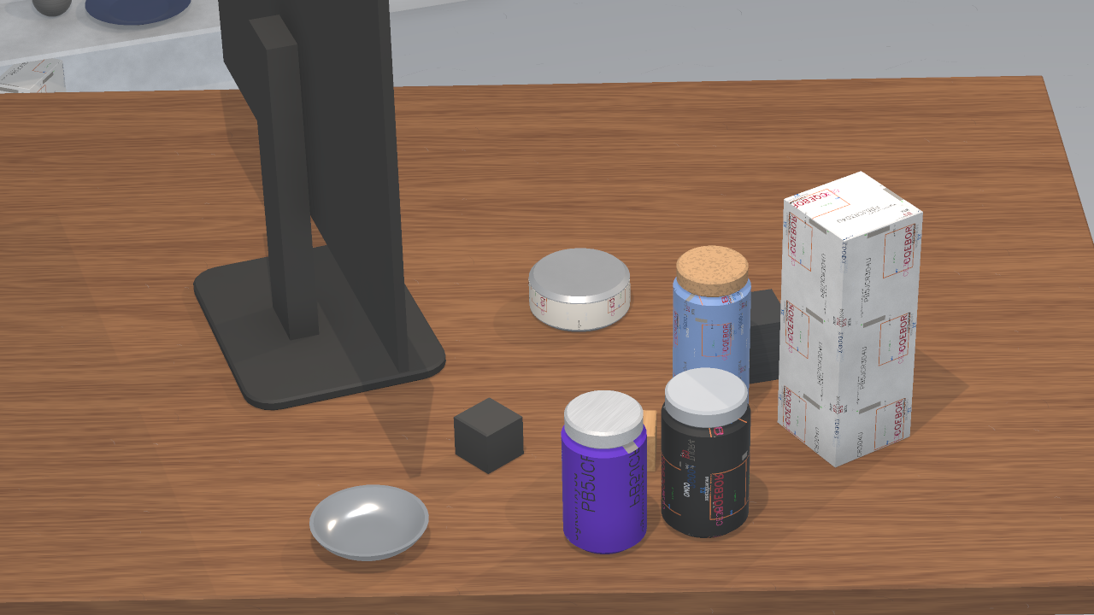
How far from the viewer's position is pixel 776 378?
2340mm

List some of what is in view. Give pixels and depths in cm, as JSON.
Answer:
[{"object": "bowl", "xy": [369, 522], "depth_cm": 218.2}, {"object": "cube", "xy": [488, 436], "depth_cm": 221.8}]

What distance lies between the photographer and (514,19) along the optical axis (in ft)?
15.114

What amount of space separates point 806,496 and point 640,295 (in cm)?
31.4

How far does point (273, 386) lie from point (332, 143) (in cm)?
23.5

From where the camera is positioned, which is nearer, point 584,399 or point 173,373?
point 584,399

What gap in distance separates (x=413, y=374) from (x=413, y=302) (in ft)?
0.347

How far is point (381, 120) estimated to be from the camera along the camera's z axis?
2.035m

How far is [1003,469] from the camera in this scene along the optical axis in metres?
2.230

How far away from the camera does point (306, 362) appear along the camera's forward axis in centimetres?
235.7

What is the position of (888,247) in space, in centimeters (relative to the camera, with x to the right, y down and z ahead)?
(25.5, -4.5, 215.4)

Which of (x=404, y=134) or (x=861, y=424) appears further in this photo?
(x=404, y=134)

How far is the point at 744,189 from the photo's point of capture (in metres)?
2.599

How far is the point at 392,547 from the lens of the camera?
7.070 ft

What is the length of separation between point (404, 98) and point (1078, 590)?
92.5cm

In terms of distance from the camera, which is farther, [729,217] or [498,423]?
[729,217]

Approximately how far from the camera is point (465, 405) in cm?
231.9

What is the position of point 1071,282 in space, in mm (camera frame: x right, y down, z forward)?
(446, -21, 2456)
